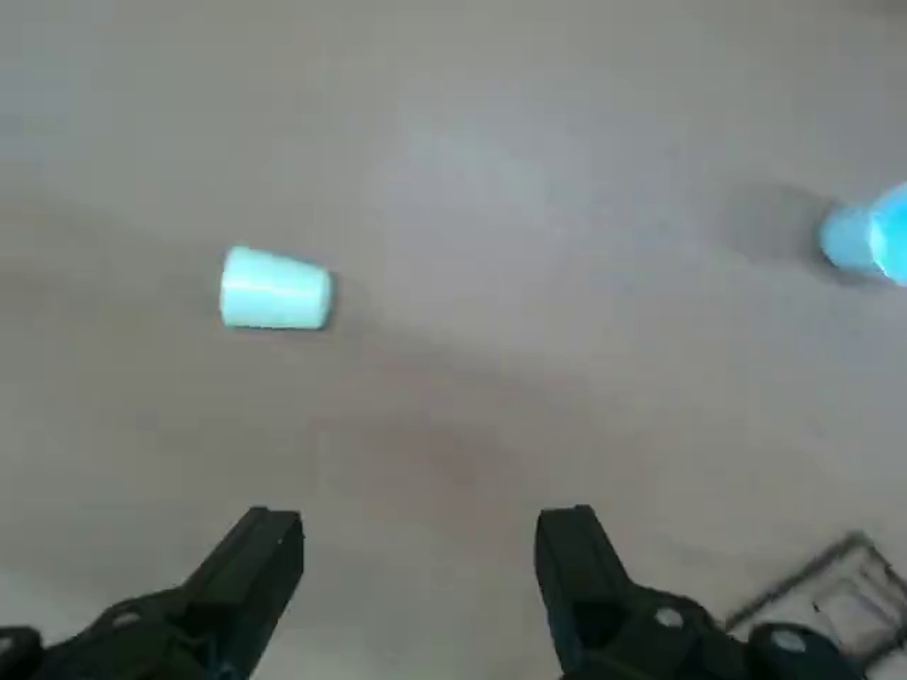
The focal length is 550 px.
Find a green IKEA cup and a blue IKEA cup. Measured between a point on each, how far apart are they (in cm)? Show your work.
Green IKEA cup: at (275, 288), depth ≈ 48.2 cm
Blue IKEA cup: at (869, 234), depth ≈ 44.8 cm
Difference across the image ≈ 50.2 cm
Depth difference = 48.2 - 44.8 = 3.4 cm
Distance = √(difference across the image² + depth difference²) = √(50.2² + 3.4²) = 50.3 cm
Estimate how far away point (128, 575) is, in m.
0.593
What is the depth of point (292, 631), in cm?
59.9
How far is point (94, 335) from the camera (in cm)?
54.9
